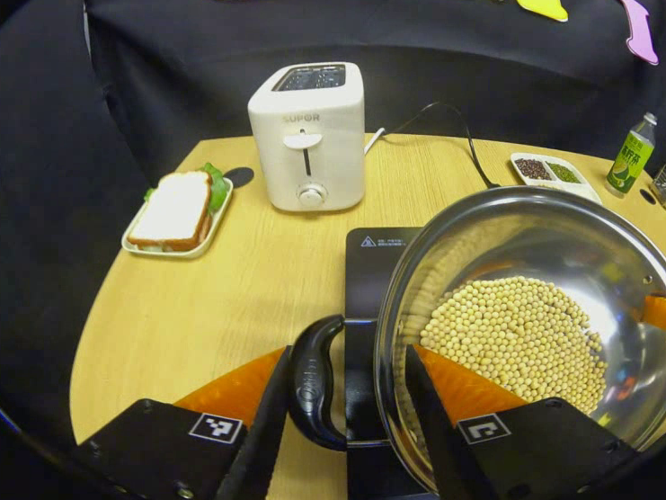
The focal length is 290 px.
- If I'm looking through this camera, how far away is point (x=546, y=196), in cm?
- 16.9 cm
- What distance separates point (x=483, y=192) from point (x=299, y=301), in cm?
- 18.8 cm
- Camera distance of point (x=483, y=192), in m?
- 0.174 m
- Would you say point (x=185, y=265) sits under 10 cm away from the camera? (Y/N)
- N
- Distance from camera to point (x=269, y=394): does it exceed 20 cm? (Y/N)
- N
